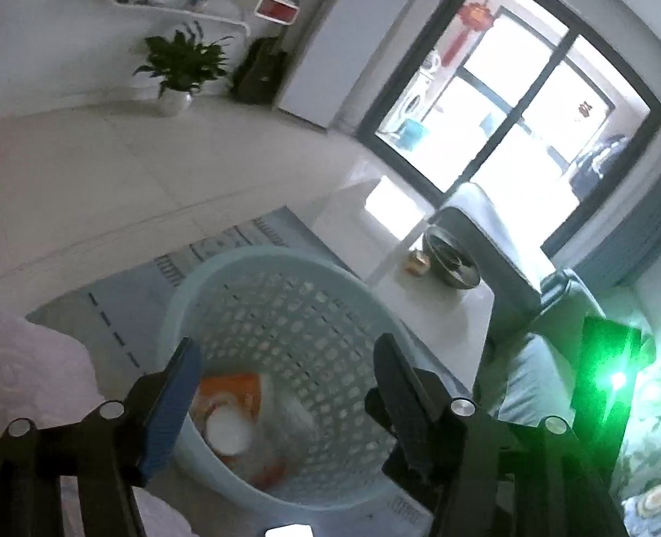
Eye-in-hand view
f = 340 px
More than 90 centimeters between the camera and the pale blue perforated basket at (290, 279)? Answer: no
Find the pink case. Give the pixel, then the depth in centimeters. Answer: pink case not visible
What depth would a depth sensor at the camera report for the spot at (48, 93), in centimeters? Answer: 98.2 centimeters
